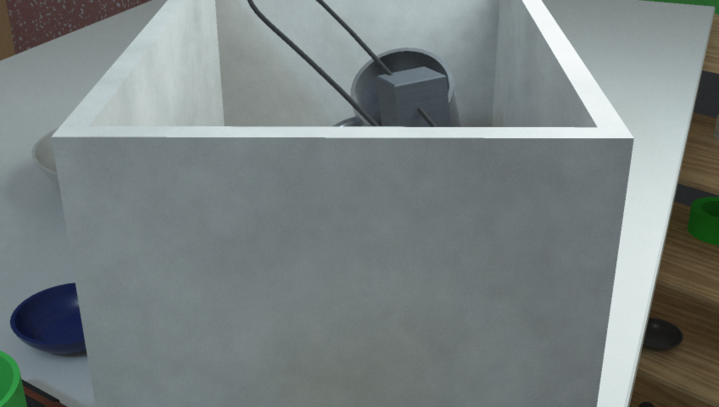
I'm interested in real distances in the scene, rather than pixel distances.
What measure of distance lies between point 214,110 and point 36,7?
1.48 m

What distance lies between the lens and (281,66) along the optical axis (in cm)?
77.4

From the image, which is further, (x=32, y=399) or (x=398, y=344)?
(x=32, y=399)

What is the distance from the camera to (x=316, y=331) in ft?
1.49

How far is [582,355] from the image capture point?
1.498 feet

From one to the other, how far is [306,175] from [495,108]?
38.8 centimetres

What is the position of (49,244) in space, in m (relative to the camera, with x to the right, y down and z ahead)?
(-0.264, 0.035, 0.777)

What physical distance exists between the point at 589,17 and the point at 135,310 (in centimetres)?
115.2

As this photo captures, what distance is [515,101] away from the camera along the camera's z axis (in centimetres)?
65.9

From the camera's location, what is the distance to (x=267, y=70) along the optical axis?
0.78 meters

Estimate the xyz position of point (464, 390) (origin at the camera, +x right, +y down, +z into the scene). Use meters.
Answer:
(0.054, 0.096, 0.467)

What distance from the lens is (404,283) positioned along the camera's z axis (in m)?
0.44

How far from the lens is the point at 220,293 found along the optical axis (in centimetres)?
44.4

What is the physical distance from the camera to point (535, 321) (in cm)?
44.8

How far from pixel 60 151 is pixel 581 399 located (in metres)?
0.28

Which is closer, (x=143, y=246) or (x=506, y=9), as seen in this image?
(x=143, y=246)

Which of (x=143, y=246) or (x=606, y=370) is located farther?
(x=606, y=370)
